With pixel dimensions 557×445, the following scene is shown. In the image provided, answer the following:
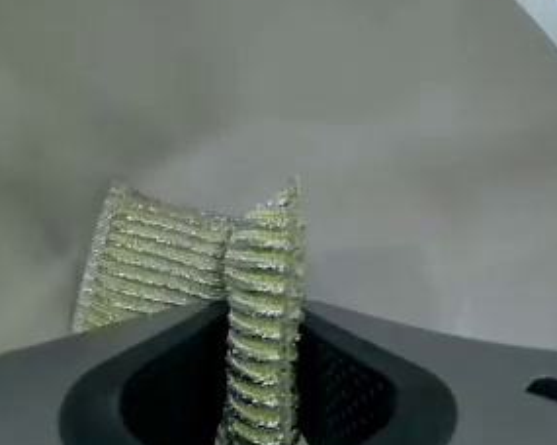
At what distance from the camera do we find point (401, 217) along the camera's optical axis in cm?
15.1

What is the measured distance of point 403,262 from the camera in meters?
0.151

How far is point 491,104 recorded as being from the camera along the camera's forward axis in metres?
0.126

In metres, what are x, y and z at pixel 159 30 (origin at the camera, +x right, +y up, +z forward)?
(-0.043, 0.068, 0.086)

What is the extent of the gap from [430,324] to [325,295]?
63 millimetres

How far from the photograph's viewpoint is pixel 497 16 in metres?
0.098

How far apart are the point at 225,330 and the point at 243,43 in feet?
0.369

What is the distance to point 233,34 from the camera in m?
0.102

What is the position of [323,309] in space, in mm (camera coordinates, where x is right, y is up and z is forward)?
(16, -30, 104)

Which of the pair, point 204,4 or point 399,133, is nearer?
point 204,4

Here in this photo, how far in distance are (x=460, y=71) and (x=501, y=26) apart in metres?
0.030

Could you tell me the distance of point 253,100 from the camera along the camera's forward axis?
0.399ft

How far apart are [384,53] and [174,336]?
0.467ft

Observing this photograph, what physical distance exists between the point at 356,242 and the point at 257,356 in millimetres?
75

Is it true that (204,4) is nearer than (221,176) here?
Yes

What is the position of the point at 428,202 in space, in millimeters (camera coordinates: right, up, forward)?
(81, 9, 152)

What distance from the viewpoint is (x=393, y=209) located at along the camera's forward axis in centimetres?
15.0

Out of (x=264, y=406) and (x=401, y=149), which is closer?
(x=264, y=406)

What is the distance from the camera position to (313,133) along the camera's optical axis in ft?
0.443

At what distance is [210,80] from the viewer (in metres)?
0.110

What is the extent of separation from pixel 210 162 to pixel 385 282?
10.4 cm
